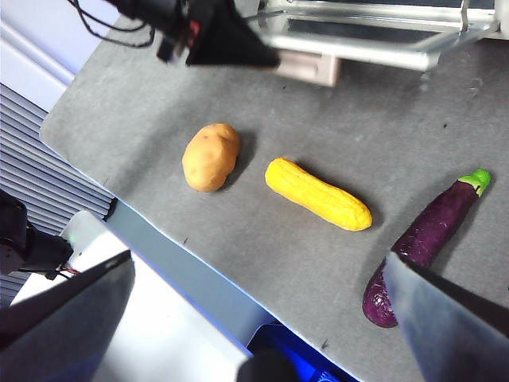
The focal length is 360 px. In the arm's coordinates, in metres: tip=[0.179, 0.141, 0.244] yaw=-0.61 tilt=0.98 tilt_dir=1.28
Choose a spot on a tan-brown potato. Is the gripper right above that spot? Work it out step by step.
Tan-brown potato: at (211, 156)
Going straight down, the gripper lands at: (368, 343)
Offset right in the image ≈ -0.148 m
Offset up in the image ≈ 0.209 m
Image right, in the arm's axes = (cos(yaw), sin(yaw)) = (cos(-0.61), sin(-0.61)) = (0.820, -0.573)
Image up, in the arm's axes = (-sin(yaw), cos(yaw)) = (0.573, 0.820)
Move = offset right × image right + offset up × image up = -0.148 × (0.820, -0.573) + 0.209 × (0.573, 0.820) = (-0.002, 0.256) m
Goal = tip + move = (0.179, 0.141) + (-0.002, 0.256) = (0.177, 0.397) m
Distance to move = √((-0.002)² + 0.256²) = 0.256 m
Lined up (within 0.02 m)? 0.256 ≥ 0.02, so no
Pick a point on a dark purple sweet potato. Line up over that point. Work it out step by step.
Dark purple sweet potato: at (425, 239)
Going straight down, the gripper lands at: (368, 343)
Offset right in the image ≈ 0.063 m
Offset up in the image ≈ 0.072 m
Image right, in the arm's axes = (cos(yaw), sin(yaw)) = (cos(-0.61), sin(-0.61)) = (0.820, -0.573)
Image up, in the arm's axes = (-sin(yaw), cos(yaw)) = (0.573, 0.820)
Move = offset right × image right + offset up × image up = 0.063 × (0.820, -0.573) + 0.072 × (0.573, 0.820) = (0.093, 0.023) m
Goal = tip + move = (0.179, 0.141) + (0.093, 0.023) = (0.272, 0.164) m
Distance to move = √(0.093² + 0.023²) = 0.096 m
Lined up to begin with (within 0.02 m)? 0.096 ≥ 0.02, so no
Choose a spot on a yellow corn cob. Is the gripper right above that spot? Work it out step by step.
Yellow corn cob: at (317, 193)
Going straight down, the gripper lands at: (368, 343)
Offset right in the image ≈ -0.024 m
Offset up in the image ≈ 0.134 m
Image right, in the arm's axes = (cos(yaw), sin(yaw)) = (cos(-0.61), sin(-0.61)) = (0.820, -0.573)
Image up, in the arm's axes = (-sin(yaw), cos(yaw)) = (0.573, 0.820)
Move = offset right × image right + offset up × image up = -0.024 × (0.820, -0.573) + 0.134 × (0.573, 0.820) = (0.057, 0.124) m
Goal = tip + move = (0.179, 0.141) + (0.057, 0.124) = (0.236, 0.265) m
Distance to move = √(0.057² + 0.124²) = 0.136 m
Lined up (within 0.02 m)? 0.136 ≥ 0.02, so no
